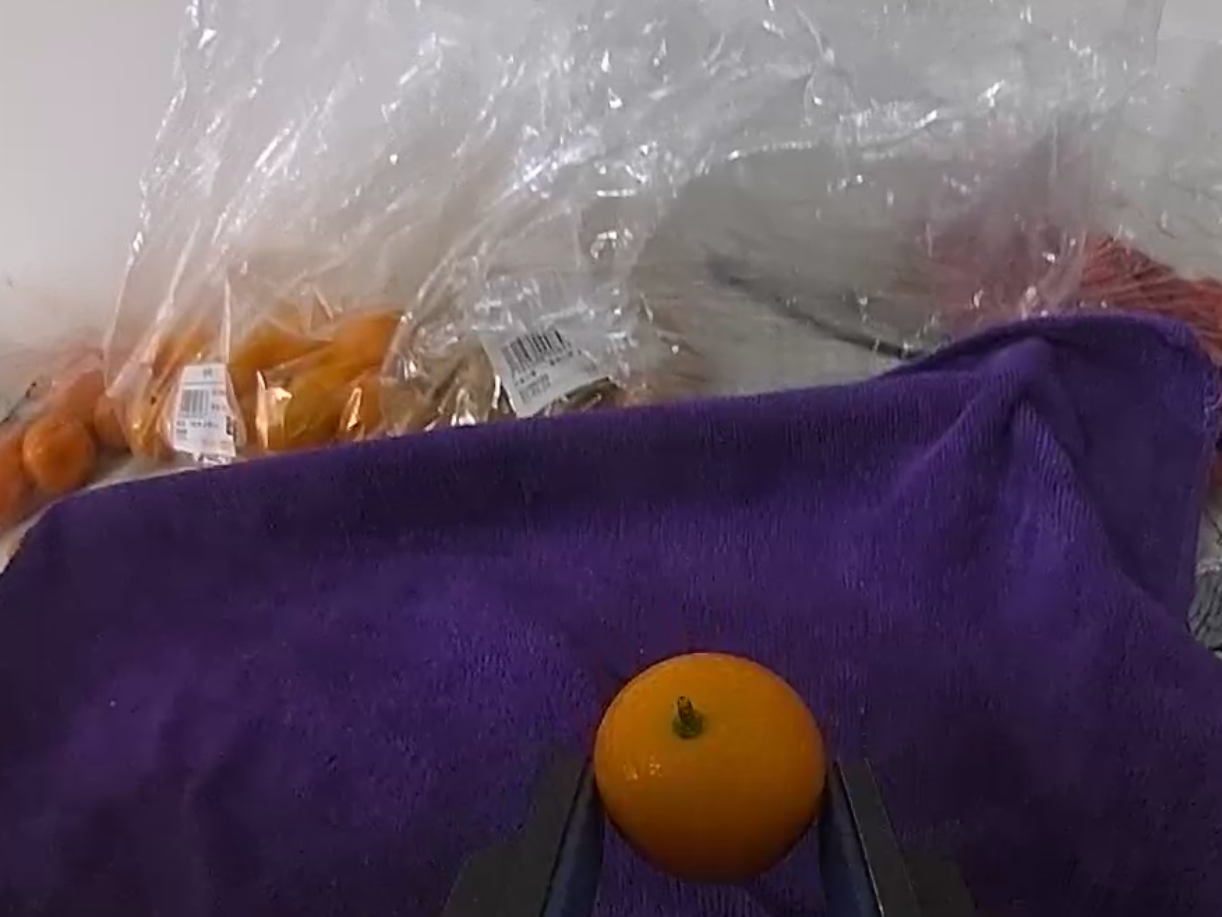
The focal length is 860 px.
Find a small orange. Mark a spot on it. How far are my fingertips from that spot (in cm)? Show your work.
Where the fingertips would meet: pixel (718, 802), depth ≈ 12.9 cm
Small orange: pixel (706, 750), depth ≈ 10.4 cm
Forward = object depth − fingertip depth = 10.4 − 12.9 = -2.5 cm
Right of the fingertips ≈ -0.2 cm
Down from the fingertips ≈ -1.4 cm
Distance = √(forward² + right² + down²) = √((-2.5)² + (-0.2)² + (-1.4)²) = 2.9 cm
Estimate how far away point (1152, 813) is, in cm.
12.0
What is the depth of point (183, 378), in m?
0.315
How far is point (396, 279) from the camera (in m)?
0.306
